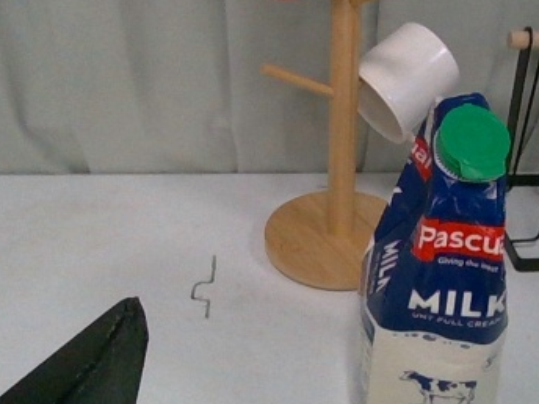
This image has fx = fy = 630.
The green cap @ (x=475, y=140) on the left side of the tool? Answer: Nope
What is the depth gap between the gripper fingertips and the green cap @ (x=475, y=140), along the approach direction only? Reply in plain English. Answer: For the fingertips to be even with the green cap @ (x=475, y=140), the arm must advance 15.2 centimeters.
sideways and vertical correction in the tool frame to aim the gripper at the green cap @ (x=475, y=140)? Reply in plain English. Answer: To center the green cap @ (x=475, y=140) on the tool axis, the gripper moves 4.9 centimeters right and 4.7 centimeters down.
